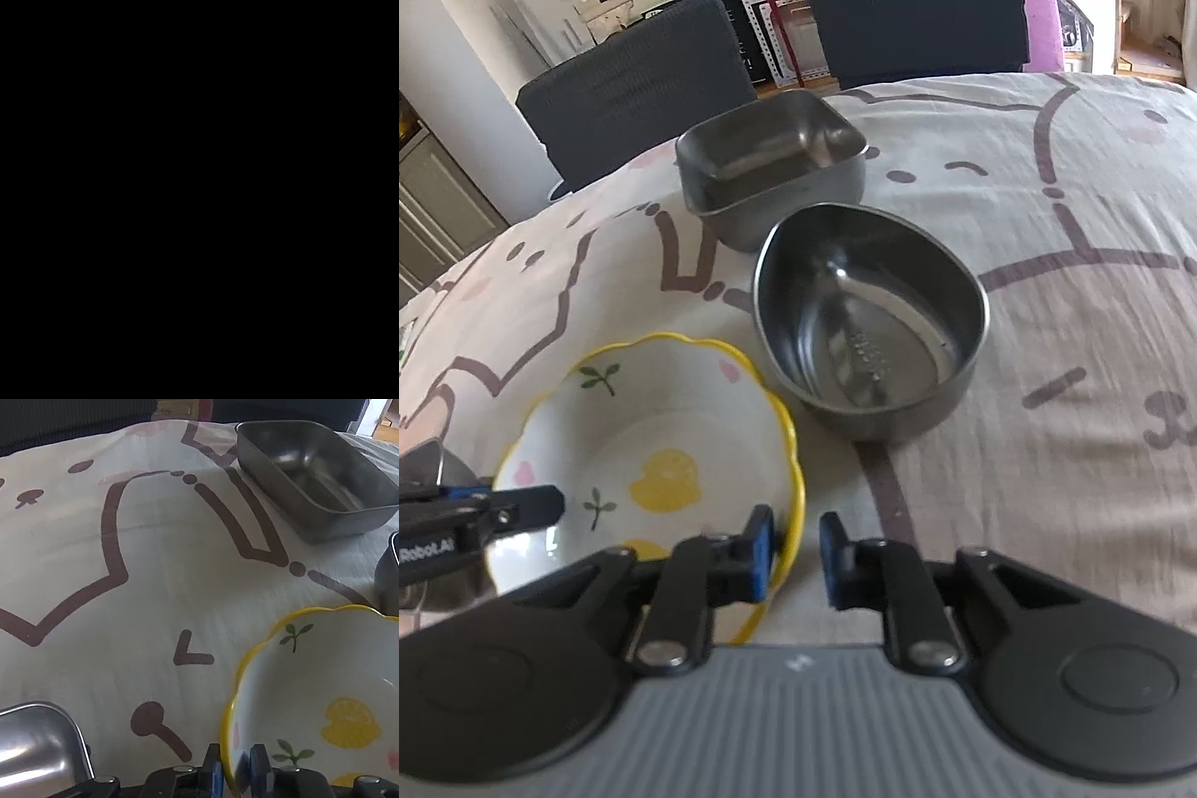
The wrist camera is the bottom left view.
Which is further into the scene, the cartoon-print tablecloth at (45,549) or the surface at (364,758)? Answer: The cartoon-print tablecloth at (45,549)
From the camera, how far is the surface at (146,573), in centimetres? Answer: 23.9 centimetres
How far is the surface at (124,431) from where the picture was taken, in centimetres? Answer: 35.3 centimetres
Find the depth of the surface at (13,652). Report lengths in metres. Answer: 0.196 metres
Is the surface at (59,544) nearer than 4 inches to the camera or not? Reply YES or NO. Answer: NO
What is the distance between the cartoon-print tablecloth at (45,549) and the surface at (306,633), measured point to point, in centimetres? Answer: 18.8 centimetres
